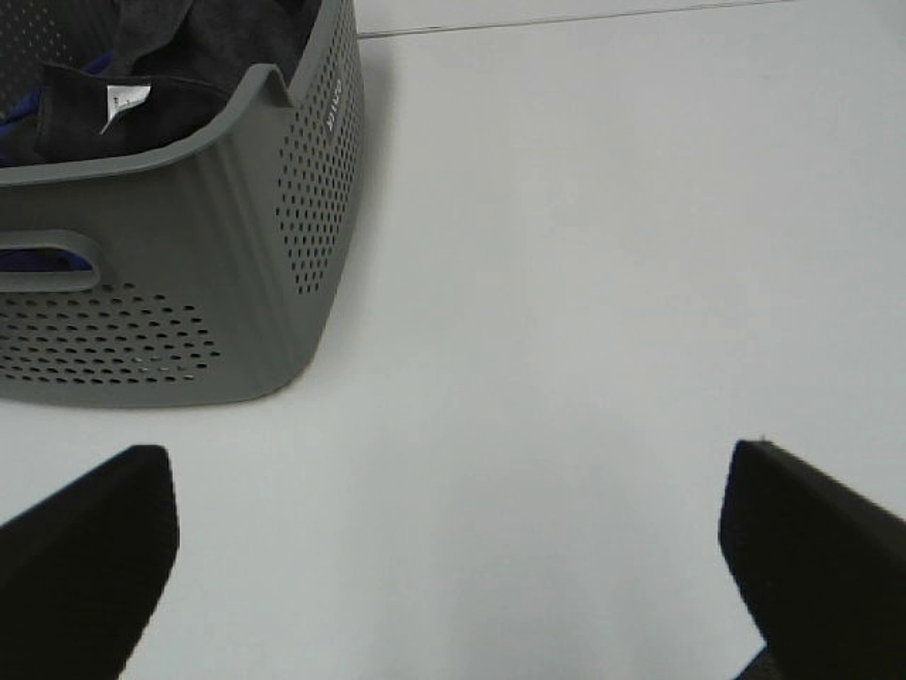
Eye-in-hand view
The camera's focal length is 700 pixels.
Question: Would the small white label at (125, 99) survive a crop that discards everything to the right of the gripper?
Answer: yes

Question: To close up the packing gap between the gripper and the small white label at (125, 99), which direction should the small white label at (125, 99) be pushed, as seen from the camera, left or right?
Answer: right

